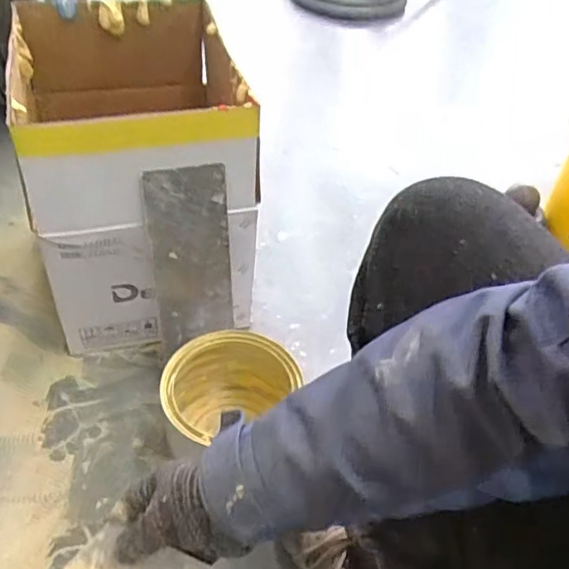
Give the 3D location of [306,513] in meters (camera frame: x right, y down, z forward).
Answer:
(0.014, 0.153, 0.389)

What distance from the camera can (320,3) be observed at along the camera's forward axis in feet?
5.860

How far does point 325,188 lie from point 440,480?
0.858 metres

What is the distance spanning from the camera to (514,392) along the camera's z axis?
320 millimetres

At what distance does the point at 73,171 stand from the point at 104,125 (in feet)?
0.200

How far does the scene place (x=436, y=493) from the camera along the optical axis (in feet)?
1.153

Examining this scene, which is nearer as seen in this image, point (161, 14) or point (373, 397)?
point (373, 397)

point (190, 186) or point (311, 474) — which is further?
point (190, 186)

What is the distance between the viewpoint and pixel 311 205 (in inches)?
43.60

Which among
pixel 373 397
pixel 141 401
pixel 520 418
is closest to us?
pixel 520 418

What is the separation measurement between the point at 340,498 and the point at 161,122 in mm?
441

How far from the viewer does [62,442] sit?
736 mm

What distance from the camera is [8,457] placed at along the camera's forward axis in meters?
0.715

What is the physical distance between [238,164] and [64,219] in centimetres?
21.0

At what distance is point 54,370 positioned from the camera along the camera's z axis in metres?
0.805

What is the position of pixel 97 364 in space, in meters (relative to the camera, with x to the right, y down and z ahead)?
(-0.267, 0.114, 0.825)

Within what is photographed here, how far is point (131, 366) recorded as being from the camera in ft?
2.737

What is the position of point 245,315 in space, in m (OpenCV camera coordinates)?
(-0.059, 0.047, 0.877)

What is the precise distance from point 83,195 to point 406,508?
483 millimetres

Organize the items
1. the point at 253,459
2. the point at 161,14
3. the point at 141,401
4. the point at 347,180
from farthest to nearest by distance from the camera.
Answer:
the point at 347,180 → the point at 161,14 → the point at 141,401 → the point at 253,459

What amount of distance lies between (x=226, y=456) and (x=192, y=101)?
77.1 cm

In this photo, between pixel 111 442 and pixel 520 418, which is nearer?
pixel 520 418

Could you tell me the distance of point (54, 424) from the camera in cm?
75.1
